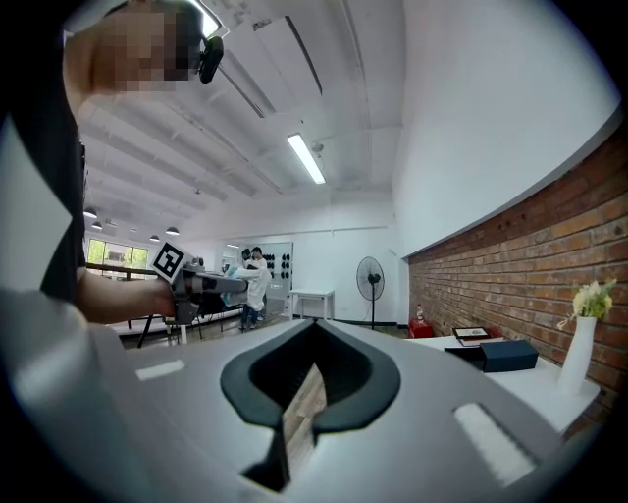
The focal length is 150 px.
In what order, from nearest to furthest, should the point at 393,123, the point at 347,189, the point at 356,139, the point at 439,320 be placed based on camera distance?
the point at 439,320 < the point at 393,123 < the point at 356,139 < the point at 347,189

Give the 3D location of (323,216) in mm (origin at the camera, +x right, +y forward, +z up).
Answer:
(179, 3649, 779)

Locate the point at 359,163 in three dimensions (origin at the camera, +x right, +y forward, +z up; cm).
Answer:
(85.9, 263.3, 166.3)

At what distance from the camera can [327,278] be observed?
3393 millimetres

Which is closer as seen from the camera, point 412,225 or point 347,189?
point 412,225

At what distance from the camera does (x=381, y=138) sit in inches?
75.04

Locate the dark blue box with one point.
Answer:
[509,355]

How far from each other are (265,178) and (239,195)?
159.3 cm

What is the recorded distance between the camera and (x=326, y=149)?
235.4 cm

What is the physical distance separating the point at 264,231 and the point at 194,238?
3.529 meters

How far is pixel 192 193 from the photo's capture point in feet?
12.341

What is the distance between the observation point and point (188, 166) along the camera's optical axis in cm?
266.1

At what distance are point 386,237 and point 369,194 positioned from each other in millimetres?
1128

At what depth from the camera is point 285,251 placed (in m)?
3.930

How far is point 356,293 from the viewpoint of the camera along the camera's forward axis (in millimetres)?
3098

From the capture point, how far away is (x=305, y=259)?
3.650 meters

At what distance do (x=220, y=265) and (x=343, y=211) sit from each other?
167.28 inches

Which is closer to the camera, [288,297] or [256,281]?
[256,281]
